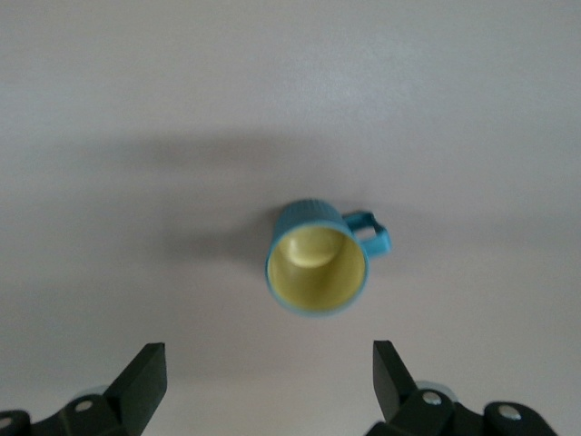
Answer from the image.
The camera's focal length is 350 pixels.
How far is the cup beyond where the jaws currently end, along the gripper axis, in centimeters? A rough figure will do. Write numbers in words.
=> Twenty-one centimetres.
